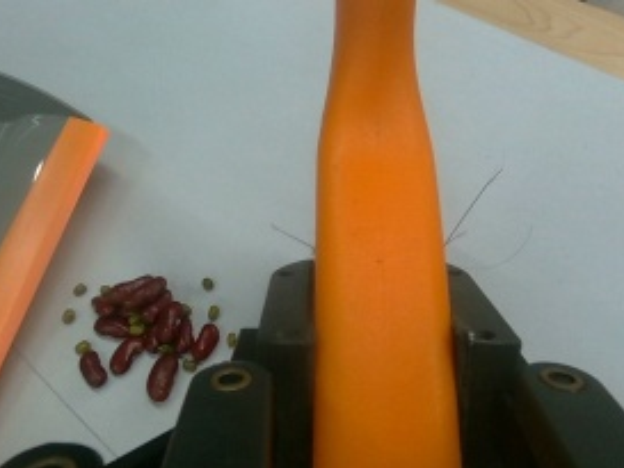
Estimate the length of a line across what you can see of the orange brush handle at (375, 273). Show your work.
Real size ~ 2.3 cm
Opposite edges: (316, 273), (444, 273)
Apparent size = 444 - 316 = 128 px
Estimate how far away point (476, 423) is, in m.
0.078
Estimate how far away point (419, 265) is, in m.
0.088
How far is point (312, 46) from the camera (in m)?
0.284
